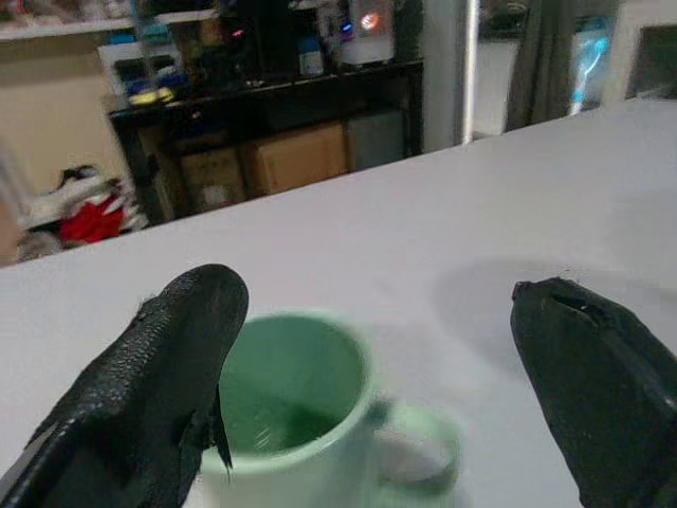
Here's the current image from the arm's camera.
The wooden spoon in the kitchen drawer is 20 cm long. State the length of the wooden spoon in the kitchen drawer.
The wooden spoon is 20 cm long.
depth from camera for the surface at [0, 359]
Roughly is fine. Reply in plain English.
Around 31 cm.
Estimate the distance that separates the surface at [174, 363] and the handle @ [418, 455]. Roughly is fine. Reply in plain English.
Straight line: 18 cm.
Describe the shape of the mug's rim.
The mug's rim is round.
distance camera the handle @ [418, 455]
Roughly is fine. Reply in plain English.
Its depth is about 21 cm.
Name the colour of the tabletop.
The tabletop is white.
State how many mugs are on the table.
There is one mug on the table.
